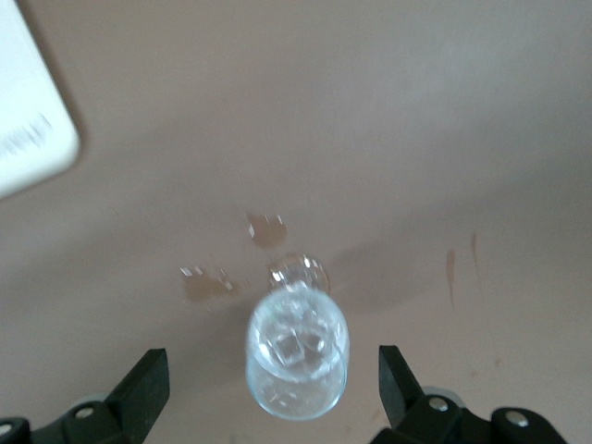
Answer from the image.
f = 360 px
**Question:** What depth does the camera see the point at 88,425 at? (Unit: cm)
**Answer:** Roughly 9.8 cm

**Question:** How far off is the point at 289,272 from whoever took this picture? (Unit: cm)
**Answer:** Roughly 42.2 cm

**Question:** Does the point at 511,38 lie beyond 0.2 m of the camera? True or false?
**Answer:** True

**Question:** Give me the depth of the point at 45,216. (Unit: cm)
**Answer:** Roughly 42.4 cm

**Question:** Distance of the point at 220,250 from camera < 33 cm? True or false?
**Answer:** False

